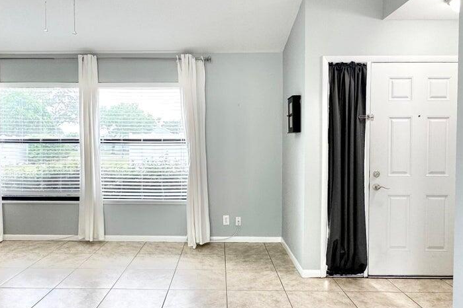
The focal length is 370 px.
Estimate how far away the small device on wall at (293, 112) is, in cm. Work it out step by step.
Edges: (294, 95), (294, 133)
Actual size: about 39.1 cm
Size in the image = 133 - 95 = 38 px
Depth = focal length * actual size / size in the image = 370 * 39.1 / 38 = 380.7 cm
